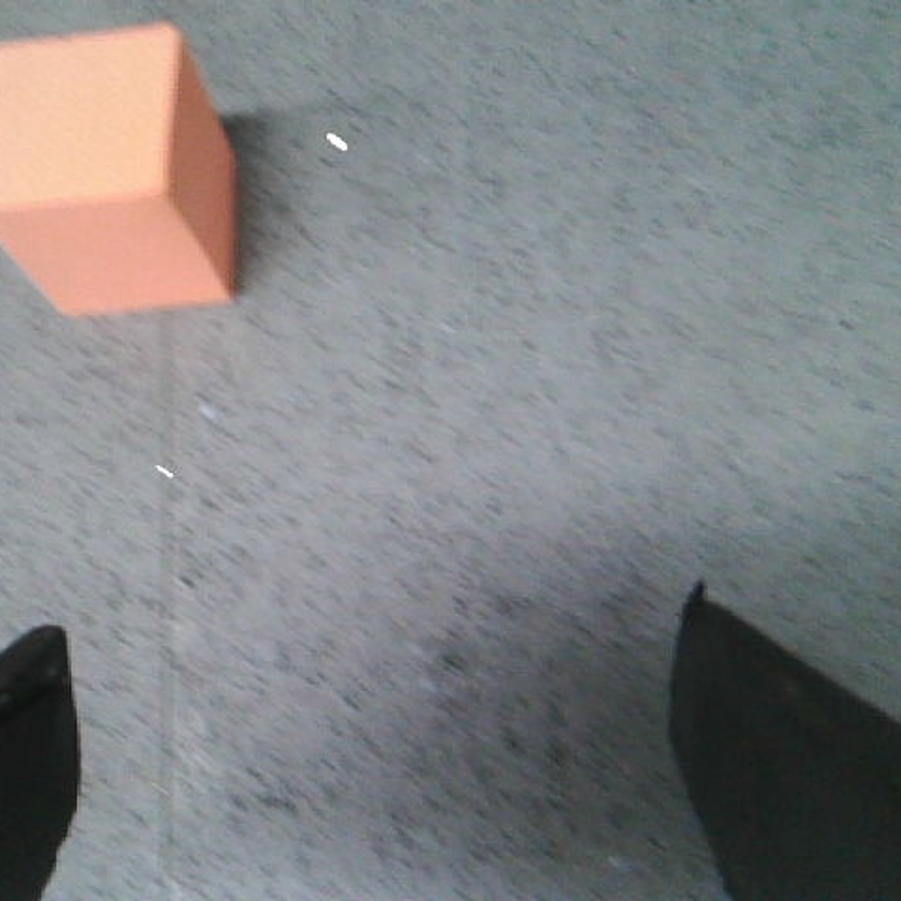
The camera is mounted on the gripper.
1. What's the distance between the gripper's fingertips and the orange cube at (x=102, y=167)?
20.2 cm.
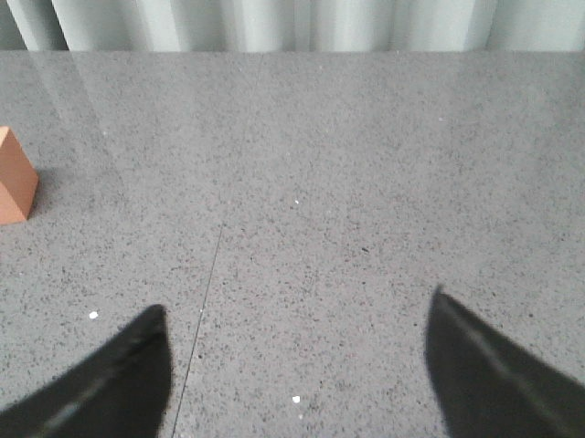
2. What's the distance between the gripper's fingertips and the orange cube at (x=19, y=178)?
38.0 cm.
